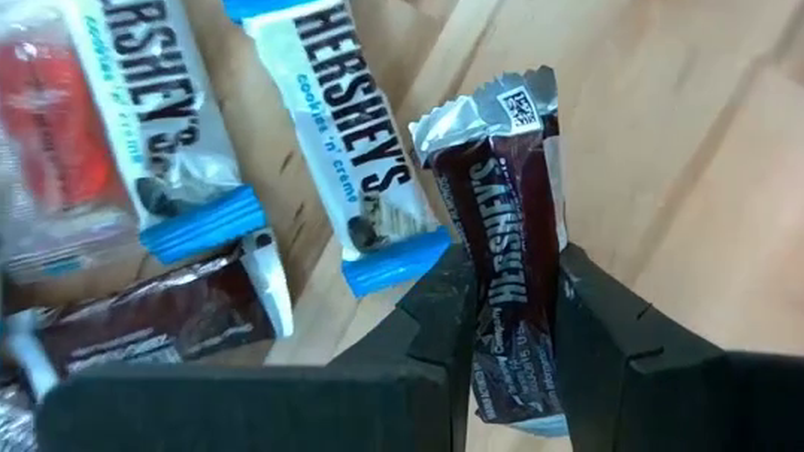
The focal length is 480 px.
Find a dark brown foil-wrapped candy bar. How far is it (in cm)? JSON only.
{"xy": [481, 136], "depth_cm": 8.9}
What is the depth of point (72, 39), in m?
0.124
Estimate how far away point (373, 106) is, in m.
0.130
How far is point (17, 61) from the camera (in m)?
0.124
